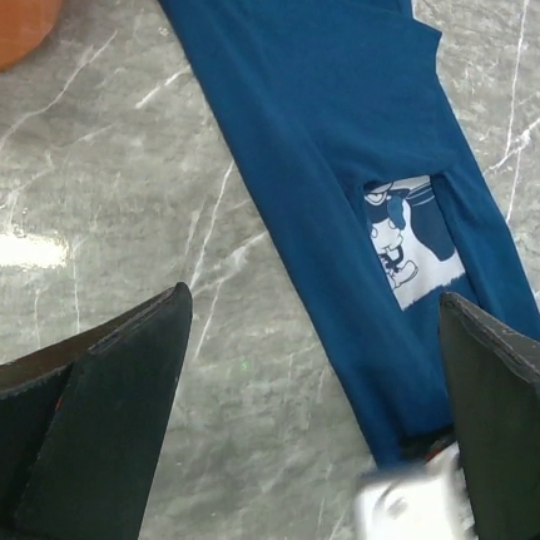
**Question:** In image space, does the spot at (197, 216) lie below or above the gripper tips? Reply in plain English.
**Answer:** In the camera image, the spot at (197, 216) is above the gripper tips.

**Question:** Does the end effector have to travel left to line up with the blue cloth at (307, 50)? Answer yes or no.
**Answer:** yes

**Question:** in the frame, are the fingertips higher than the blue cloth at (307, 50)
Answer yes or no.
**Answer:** No.

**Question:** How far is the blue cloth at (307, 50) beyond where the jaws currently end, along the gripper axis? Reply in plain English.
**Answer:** The forward distance from the fingertips along the gripper's pointing direction to the blue cloth at (307, 50) is 321 millimetres.

